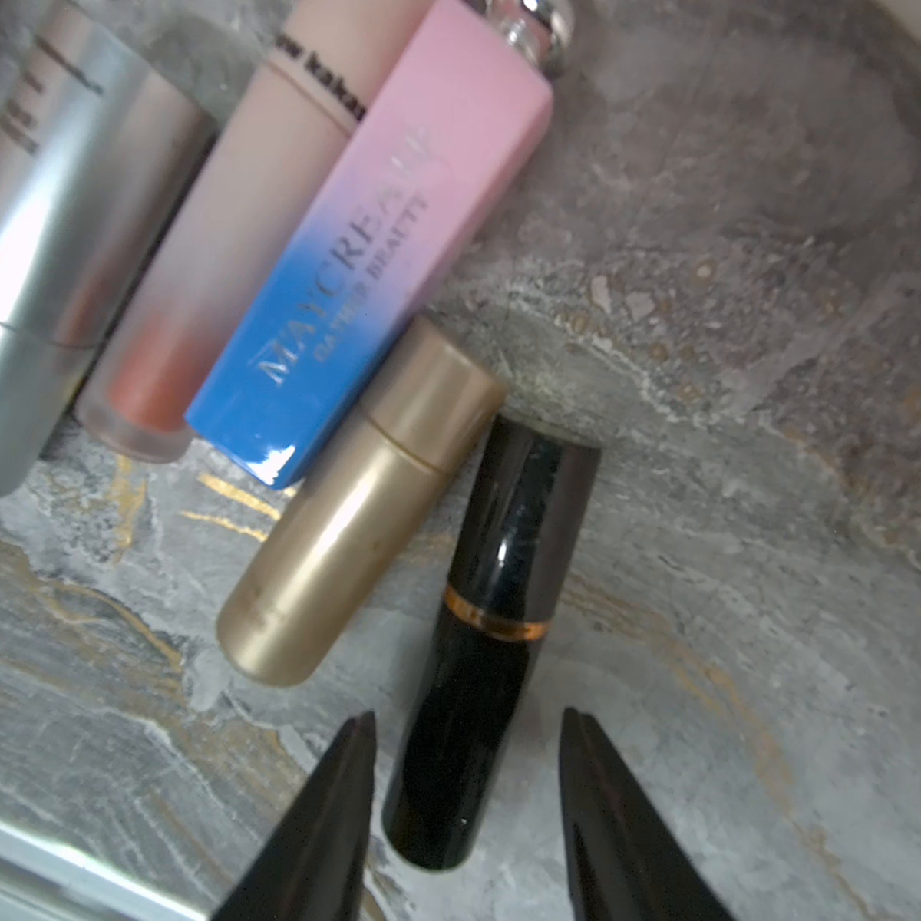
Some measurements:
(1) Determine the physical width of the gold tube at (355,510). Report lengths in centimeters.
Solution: 2.0 centimeters
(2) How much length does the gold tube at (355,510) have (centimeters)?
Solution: 6.4 centimeters
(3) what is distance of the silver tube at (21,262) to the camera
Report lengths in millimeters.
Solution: 80 millimeters
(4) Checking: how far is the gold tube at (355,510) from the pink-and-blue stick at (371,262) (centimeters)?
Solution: 3.7 centimeters
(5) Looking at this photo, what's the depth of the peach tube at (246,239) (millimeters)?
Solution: 80 millimeters
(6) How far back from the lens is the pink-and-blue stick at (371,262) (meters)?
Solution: 0.077 meters
